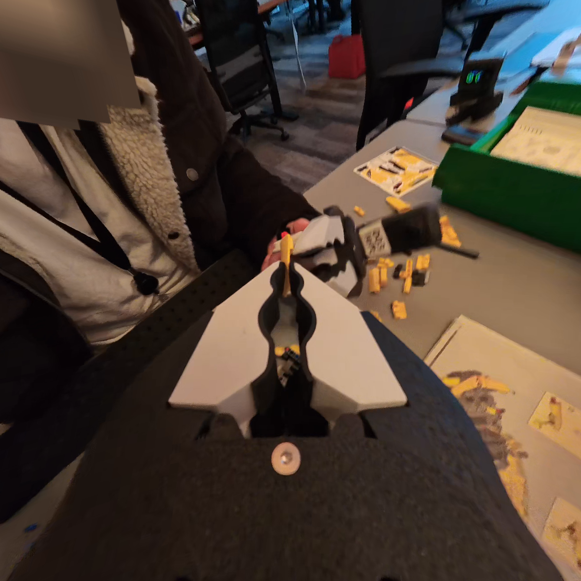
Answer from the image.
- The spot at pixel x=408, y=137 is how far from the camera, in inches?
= 21.6
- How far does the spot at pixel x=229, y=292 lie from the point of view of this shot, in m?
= 0.392
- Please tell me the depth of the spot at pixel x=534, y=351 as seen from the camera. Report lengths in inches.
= 10.5
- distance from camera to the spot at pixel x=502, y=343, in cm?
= 27.5
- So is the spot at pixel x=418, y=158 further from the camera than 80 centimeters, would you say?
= No
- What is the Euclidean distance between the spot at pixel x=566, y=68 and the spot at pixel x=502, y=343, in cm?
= 74.7
